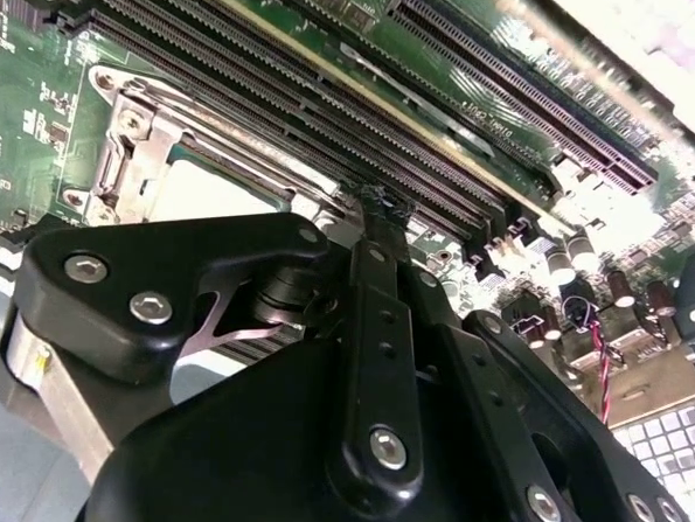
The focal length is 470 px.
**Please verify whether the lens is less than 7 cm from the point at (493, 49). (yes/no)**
No

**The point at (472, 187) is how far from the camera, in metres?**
Approximately 0.146 m

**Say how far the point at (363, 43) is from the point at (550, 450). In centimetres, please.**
Approximately 10.3 cm

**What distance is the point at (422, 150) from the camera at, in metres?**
Approximately 0.137 m

